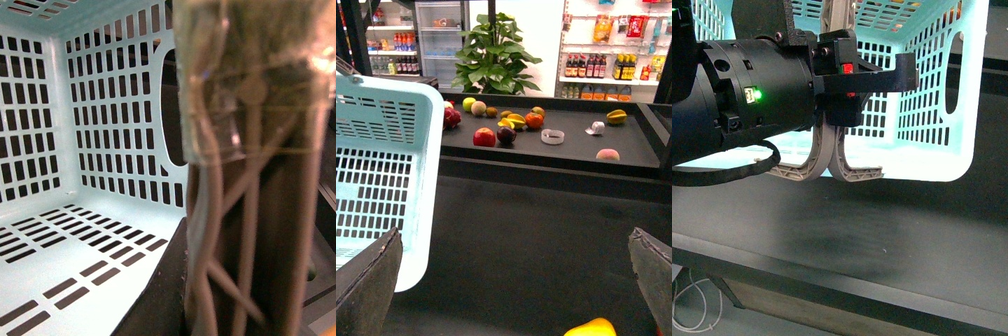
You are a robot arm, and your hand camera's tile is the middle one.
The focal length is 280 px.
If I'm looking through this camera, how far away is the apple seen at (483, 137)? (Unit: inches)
45.4

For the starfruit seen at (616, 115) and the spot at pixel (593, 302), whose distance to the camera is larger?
starfruit seen at (616, 115)

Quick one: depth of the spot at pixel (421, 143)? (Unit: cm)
51.3

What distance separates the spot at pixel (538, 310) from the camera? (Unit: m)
0.550

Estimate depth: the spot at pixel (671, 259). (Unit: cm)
8.2

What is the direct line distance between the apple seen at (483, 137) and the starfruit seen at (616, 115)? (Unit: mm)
711

